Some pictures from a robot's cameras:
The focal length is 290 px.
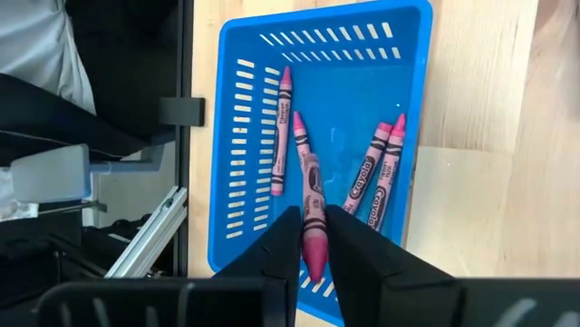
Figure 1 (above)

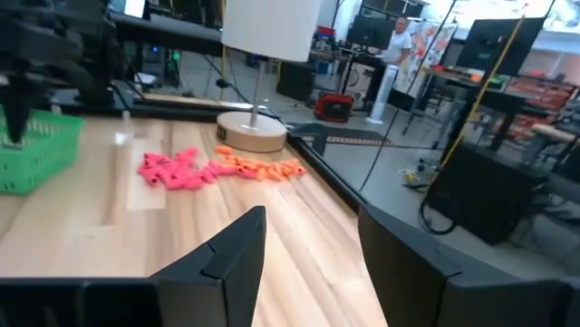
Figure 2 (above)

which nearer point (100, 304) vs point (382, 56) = point (100, 304)
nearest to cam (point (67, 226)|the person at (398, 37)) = point (67, 226)
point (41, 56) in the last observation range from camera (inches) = 11.7
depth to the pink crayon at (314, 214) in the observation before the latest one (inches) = 3.9
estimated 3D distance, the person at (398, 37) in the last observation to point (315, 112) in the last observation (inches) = 64.9
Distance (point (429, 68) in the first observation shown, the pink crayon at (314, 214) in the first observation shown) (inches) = 4.8
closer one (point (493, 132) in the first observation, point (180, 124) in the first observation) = point (493, 132) in the first observation
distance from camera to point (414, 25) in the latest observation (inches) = 163.9
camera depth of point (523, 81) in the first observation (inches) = 5.7
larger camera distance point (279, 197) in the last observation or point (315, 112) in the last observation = point (315, 112) in the last observation
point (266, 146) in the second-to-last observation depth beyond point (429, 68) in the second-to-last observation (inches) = 1.8
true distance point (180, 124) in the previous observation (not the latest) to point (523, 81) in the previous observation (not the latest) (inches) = 9.7
